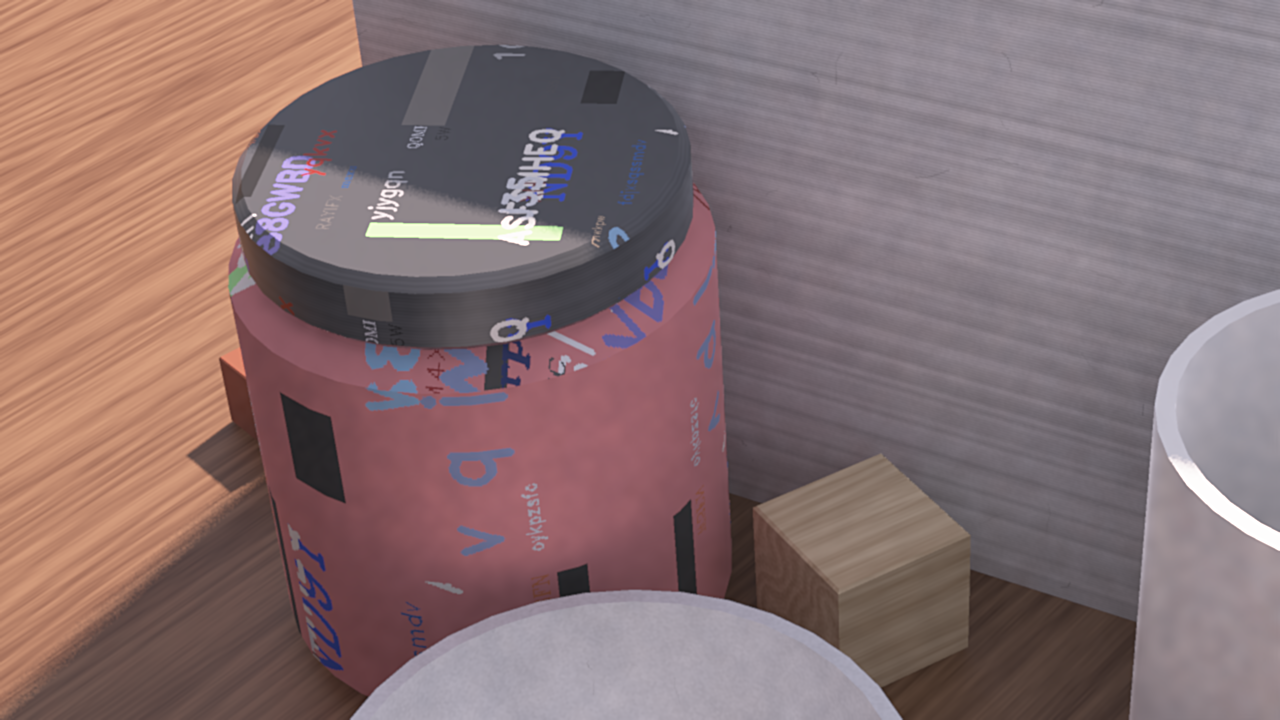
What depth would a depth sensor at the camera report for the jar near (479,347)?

Approx. 40.6cm

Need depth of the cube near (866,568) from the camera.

Approx. 44.3cm

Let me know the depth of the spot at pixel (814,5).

Approx. 42.8cm

